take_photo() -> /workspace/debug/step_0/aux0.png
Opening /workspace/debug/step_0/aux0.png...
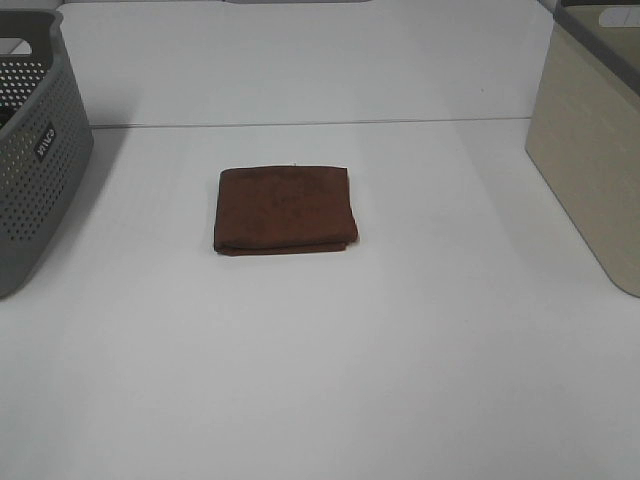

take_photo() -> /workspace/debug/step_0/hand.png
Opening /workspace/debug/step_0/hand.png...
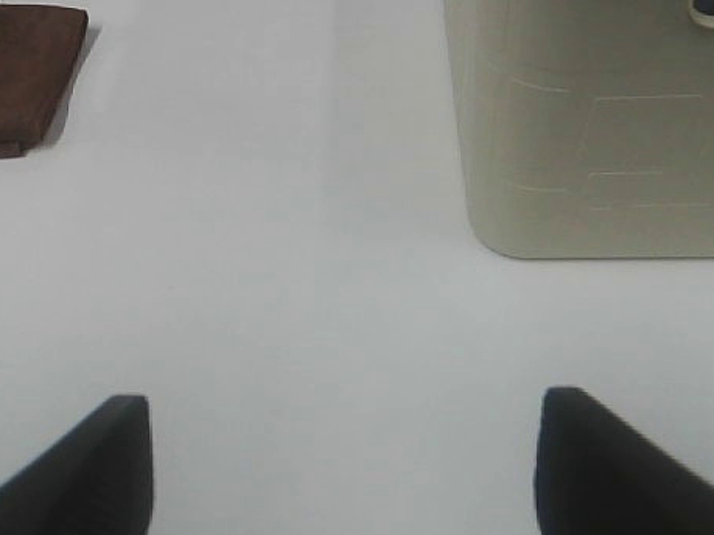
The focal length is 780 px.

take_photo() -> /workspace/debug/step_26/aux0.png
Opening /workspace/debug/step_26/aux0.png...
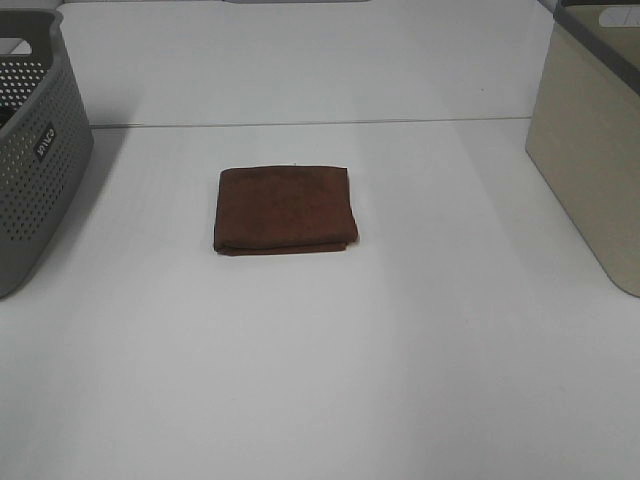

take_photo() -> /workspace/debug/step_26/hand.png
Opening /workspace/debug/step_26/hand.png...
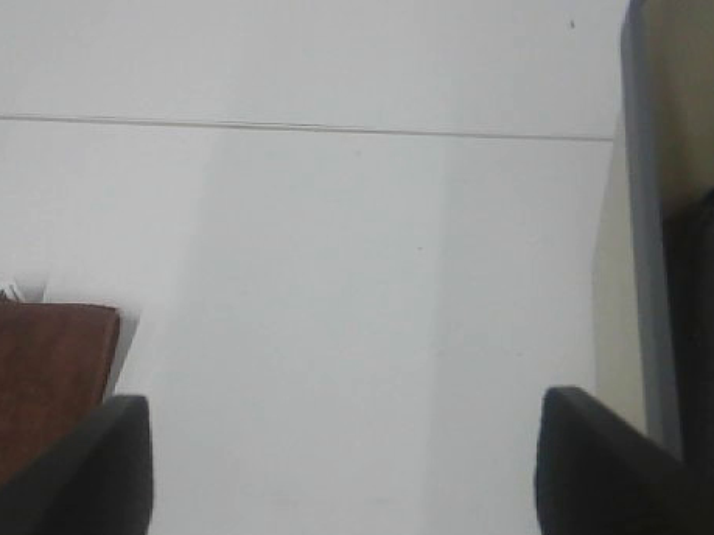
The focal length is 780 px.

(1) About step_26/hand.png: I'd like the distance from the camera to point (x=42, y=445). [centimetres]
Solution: 43.5 cm
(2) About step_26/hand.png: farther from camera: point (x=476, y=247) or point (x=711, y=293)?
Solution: point (x=476, y=247)
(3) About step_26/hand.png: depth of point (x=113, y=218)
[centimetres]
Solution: 51.9 cm
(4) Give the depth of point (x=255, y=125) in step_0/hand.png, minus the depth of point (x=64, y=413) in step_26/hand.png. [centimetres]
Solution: 9.2 cm
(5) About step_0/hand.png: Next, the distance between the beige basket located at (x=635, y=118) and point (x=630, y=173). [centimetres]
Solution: 3.9 cm
